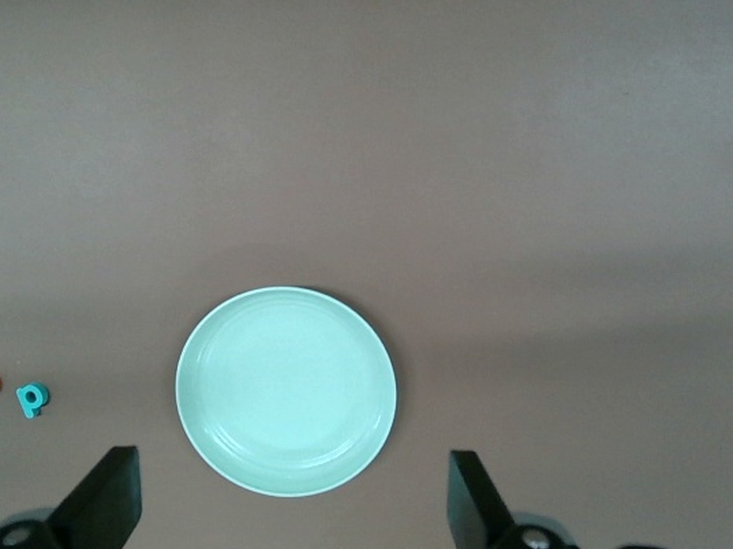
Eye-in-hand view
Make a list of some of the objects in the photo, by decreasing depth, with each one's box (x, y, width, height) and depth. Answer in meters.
1. blue plastic piece: [16, 382, 33, 37]; 0.510 m
2. turquoise plate: [176, 287, 220, 210]; 0.492 m

